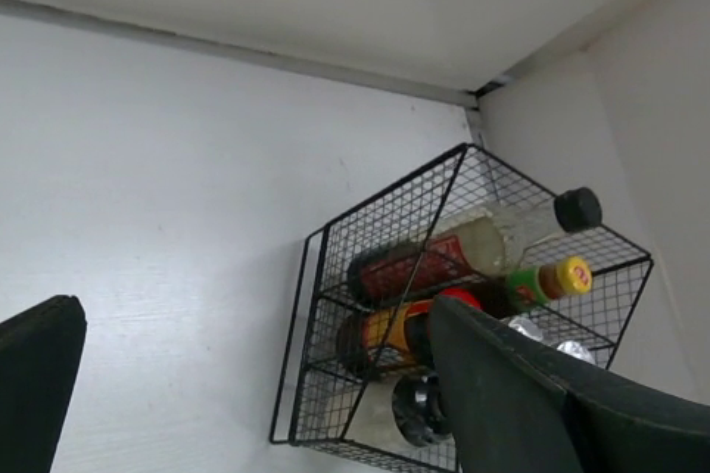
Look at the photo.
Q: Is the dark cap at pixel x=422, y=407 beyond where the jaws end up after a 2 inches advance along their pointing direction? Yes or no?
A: yes
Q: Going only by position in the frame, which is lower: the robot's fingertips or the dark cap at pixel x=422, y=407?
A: The dark cap at pixel x=422, y=407 is lower in the frame.
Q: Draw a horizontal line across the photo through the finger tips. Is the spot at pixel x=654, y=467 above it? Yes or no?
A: No.
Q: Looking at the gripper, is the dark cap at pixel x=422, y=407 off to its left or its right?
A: Looks like right.
